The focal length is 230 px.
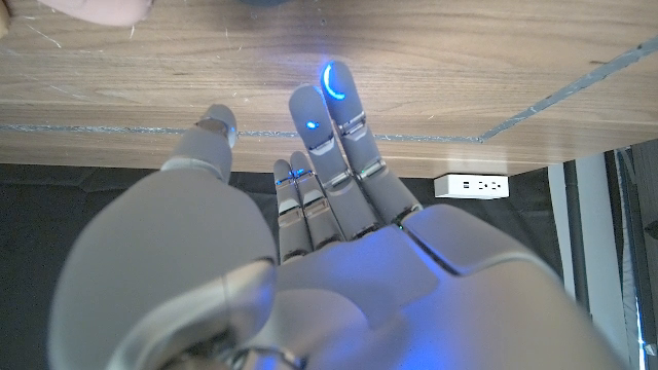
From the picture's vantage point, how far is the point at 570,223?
0.490m

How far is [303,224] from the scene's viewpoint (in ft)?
0.430

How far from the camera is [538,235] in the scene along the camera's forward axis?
0.525 m

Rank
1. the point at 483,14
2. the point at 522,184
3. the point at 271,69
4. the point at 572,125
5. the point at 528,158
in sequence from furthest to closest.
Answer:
1. the point at 522,184
2. the point at 528,158
3. the point at 572,125
4. the point at 271,69
5. the point at 483,14

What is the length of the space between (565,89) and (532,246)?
0.457m

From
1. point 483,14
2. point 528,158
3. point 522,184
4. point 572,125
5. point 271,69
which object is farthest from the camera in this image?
point 522,184

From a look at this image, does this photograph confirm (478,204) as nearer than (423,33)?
No

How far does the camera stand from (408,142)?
1.146 ft

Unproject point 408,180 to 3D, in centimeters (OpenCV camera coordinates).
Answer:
(21.8, -2.4, 59.3)

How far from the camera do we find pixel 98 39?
0.171 m

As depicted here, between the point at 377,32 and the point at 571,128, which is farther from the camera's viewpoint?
the point at 571,128

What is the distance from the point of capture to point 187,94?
0.240 m

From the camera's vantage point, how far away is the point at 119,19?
0.444 ft

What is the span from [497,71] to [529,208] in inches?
19.71

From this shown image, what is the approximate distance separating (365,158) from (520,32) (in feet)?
0.446

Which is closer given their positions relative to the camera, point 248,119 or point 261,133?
point 248,119

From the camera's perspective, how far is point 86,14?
5.08 inches

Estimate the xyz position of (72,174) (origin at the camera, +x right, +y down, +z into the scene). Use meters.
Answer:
(-0.648, -0.039, 0.593)

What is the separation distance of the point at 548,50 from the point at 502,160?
1.035 ft

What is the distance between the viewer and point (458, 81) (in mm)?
204

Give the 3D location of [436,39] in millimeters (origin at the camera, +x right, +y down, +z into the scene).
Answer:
(78, -97, 160)

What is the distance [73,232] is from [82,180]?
0.123m

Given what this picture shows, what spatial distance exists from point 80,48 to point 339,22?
20.4cm
